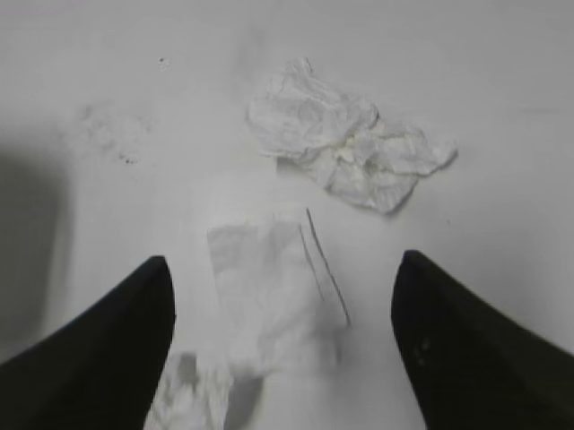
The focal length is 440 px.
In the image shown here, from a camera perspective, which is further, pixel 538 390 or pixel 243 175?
pixel 243 175

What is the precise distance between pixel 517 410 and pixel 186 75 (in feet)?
0.898

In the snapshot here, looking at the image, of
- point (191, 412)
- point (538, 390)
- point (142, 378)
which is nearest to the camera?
point (538, 390)

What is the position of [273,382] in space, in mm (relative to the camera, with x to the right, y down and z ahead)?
(-9, 108, 261)

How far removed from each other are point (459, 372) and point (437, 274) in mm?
26

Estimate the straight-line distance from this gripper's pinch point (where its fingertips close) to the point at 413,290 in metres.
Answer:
0.035

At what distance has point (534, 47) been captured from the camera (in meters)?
0.276

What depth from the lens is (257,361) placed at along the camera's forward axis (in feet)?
0.849

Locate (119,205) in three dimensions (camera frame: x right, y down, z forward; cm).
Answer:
(-10.9, 0.4, 28.6)

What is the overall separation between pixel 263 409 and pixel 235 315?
56 mm

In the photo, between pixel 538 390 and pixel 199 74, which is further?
pixel 199 74

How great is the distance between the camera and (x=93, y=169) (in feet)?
0.952

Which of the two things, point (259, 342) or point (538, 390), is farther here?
point (259, 342)

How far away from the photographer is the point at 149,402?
0.339ft

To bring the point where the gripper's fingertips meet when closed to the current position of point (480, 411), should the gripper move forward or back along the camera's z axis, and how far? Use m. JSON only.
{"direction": "back", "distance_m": 0.047}

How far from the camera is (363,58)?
0.284 meters

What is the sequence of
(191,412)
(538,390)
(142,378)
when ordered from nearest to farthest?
(538,390) → (142,378) → (191,412)

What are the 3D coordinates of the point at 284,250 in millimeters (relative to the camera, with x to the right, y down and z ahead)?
(-3, 31, 266)

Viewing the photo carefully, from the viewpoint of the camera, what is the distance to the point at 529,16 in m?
0.279

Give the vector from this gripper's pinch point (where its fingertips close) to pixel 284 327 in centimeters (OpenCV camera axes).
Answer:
(-0.1, 5.1, 13.9)

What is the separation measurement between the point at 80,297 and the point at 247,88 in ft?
0.560

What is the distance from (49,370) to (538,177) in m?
0.273

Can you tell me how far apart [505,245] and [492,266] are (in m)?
0.015

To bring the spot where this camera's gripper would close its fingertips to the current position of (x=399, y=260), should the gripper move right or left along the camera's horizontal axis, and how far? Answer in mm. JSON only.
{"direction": "right", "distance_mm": 68}

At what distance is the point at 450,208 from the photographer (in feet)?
0.878

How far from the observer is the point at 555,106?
0.269 metres

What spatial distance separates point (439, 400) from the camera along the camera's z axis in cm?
9.3
